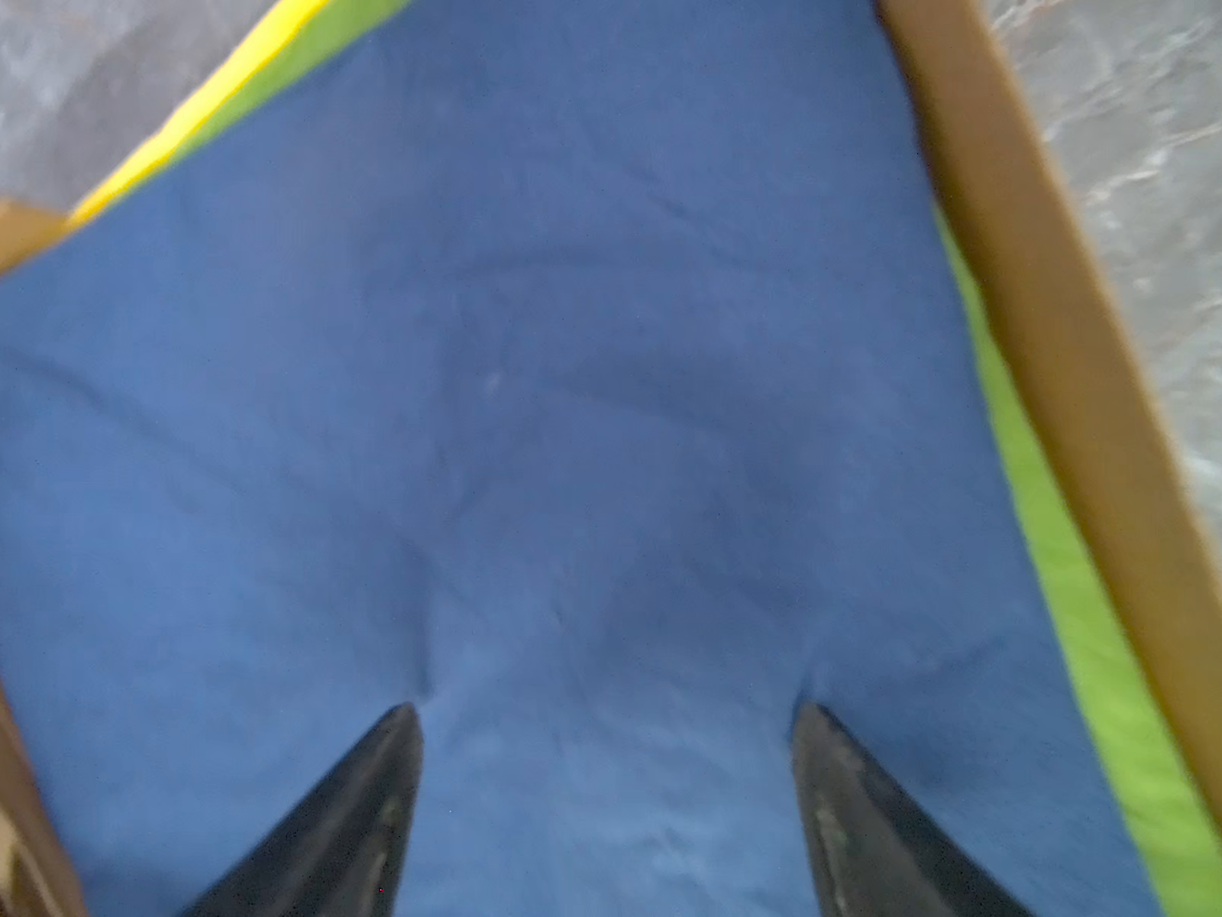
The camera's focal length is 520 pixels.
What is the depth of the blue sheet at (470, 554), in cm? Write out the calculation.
Actual span ~ 18.9 cm
Edges: (10, 697), (980, 397)
Span in pixels = sqrt((980 - 10)**2 + (697 - 397)**2) = 1015 px
Depth = focal length * actual span / span in pixels = 520 * 18.9 / 1015 = 9.7 cm
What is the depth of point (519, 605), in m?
0.094
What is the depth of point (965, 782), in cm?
8.5
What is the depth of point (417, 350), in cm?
8.9
